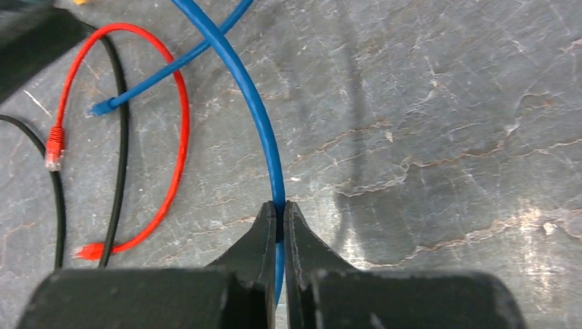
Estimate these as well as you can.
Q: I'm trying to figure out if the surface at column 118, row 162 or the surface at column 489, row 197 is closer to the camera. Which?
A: surface at column 489, row 197
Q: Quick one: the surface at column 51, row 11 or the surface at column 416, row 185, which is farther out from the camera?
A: surface at column 416, row 185
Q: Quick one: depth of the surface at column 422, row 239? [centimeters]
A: 16.3
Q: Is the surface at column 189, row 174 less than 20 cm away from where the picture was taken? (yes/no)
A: no
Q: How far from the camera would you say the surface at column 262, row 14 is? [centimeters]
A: 21.3
